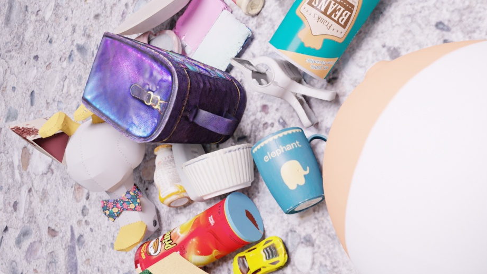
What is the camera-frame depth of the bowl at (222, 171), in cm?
75.0
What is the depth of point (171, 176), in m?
0.816
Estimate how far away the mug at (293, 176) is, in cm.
68.0
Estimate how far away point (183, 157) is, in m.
0.801
